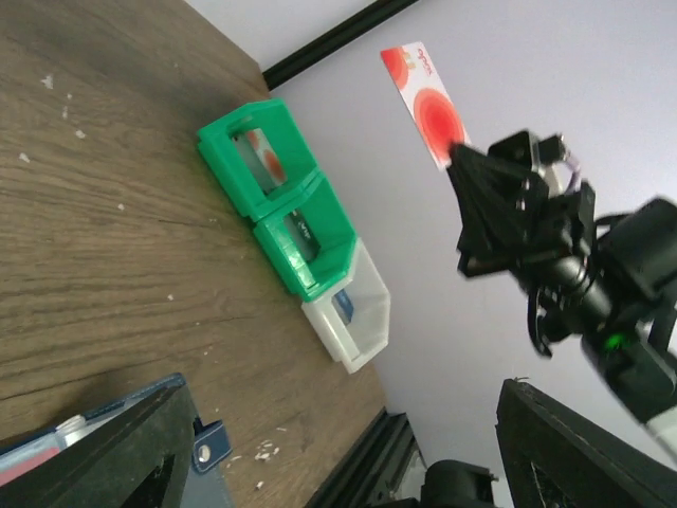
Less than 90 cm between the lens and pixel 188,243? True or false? true
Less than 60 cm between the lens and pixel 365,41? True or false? false
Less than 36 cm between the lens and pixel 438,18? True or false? false
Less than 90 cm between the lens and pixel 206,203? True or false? true
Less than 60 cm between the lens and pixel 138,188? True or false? true
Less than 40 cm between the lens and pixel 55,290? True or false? true
